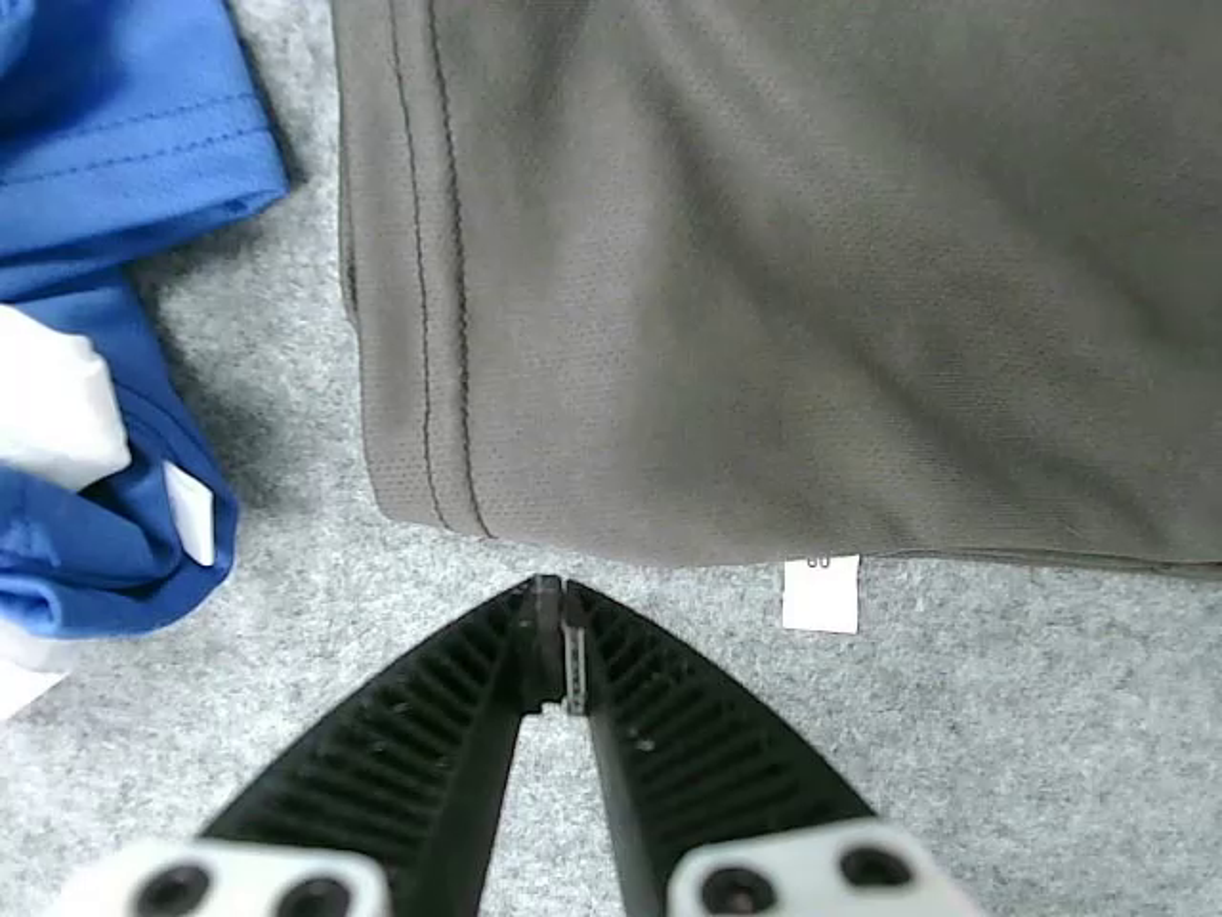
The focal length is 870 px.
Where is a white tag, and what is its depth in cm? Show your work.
Position in the image: (821, 595)
Edges: (781, 594), (858, 594)
Size in pixels = 858 − 781 = 77 px
Physical size ≈ 1.6 cm
Distance = focal length × physical size ÷ size in pixels = 870 × 1.6 ÷ 77 = 18.1 cm
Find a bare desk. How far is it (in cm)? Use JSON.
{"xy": [1070, 767], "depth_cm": 19.5}
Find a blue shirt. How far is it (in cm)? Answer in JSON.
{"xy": [115, 155], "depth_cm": 14.5}
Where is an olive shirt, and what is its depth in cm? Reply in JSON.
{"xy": [802, 287], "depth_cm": 16.2}
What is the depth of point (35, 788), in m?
0.203
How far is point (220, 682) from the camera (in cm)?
19.2
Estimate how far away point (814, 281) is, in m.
0.161
